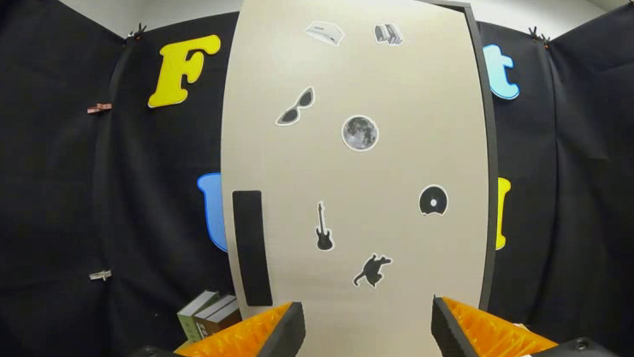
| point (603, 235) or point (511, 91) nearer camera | point (603, 235) |
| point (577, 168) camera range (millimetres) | 691 |
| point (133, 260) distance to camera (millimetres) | 814 |
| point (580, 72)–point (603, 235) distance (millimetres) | 711 |
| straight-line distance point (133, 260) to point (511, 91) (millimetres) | 1547 |
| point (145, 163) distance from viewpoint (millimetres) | 850 |
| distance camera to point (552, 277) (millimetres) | 741 |
